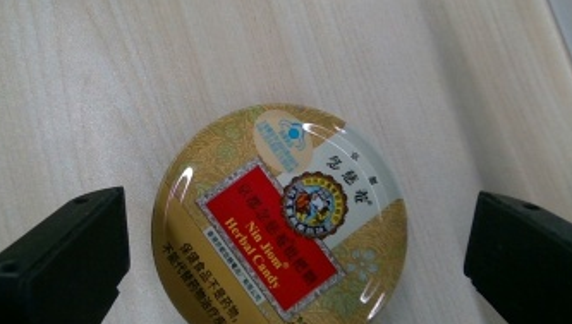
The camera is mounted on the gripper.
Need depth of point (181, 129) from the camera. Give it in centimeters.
It's 12.4 cm away.
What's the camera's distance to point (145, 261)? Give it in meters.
It's 0.119 m away.
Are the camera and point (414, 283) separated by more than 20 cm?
No
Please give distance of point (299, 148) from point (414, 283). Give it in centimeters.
They're about 6.4 cm apart.
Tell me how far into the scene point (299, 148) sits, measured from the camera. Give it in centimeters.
Maybe 10.2 cm.
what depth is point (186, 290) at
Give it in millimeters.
It's roughly 95 mm from the lens.
